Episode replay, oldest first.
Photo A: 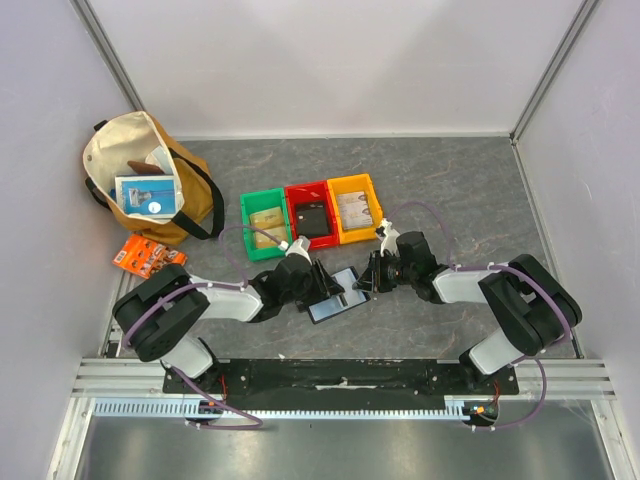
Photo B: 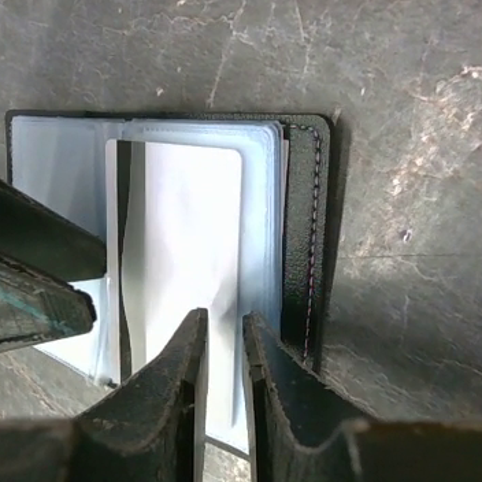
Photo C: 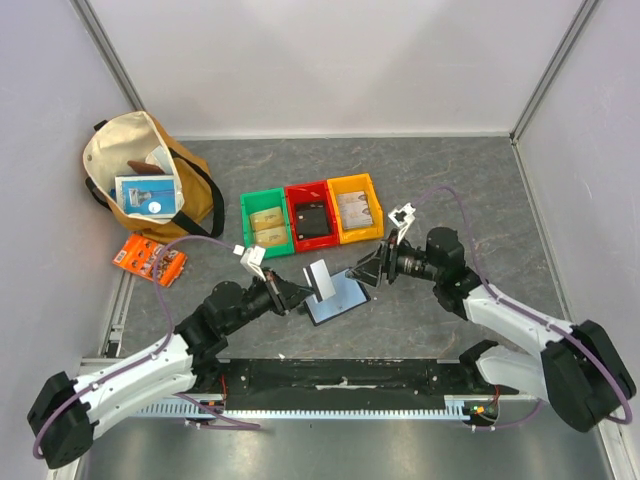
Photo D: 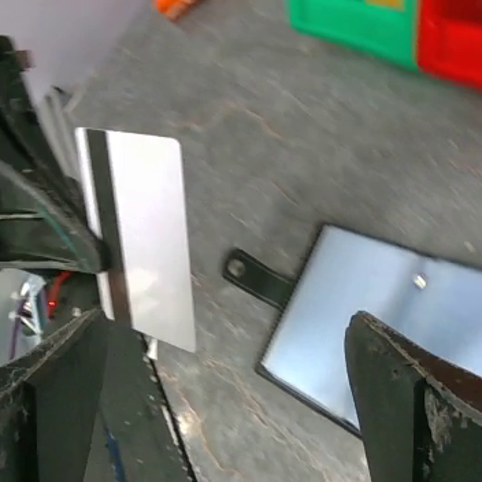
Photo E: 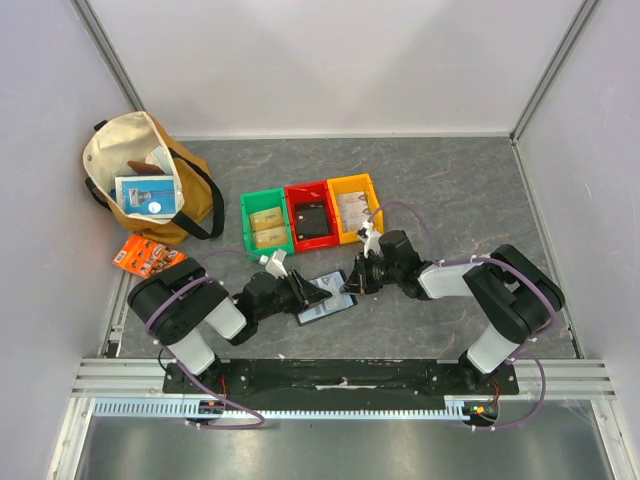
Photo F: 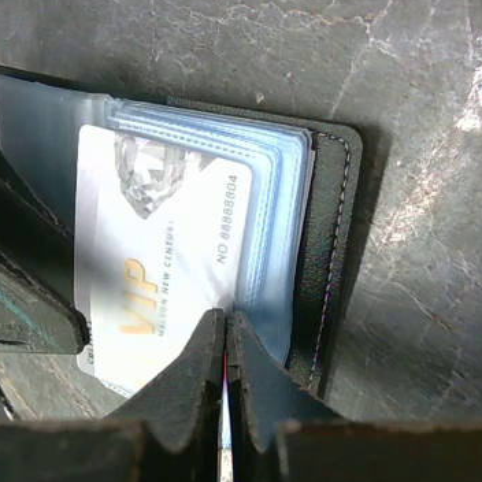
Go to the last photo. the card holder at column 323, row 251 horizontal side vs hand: right
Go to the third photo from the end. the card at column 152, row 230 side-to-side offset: left: 27 mm
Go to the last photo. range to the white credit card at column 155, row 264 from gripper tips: 27 mm
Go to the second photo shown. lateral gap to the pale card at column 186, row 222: left: 11 mm
